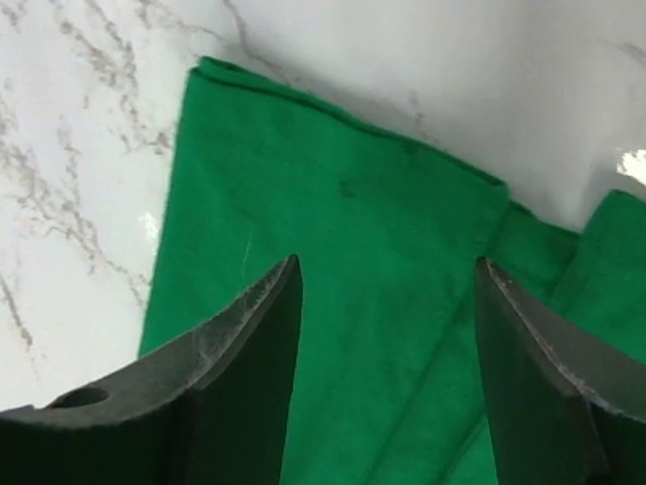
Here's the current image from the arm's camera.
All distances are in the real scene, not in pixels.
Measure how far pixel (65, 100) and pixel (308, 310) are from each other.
0.103 metres

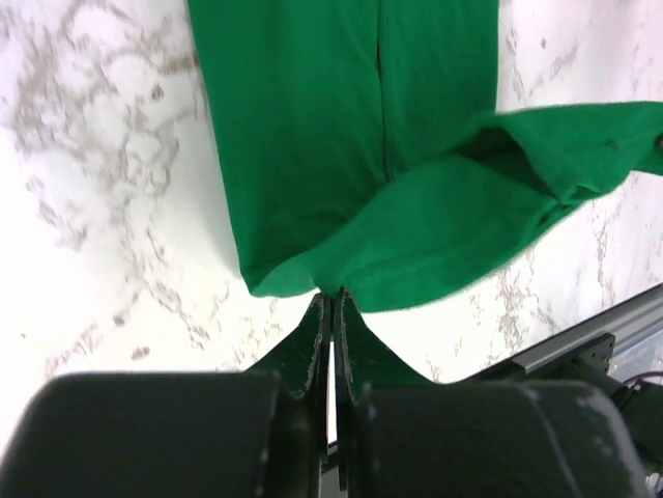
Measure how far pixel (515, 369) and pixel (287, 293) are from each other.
0.335 metres

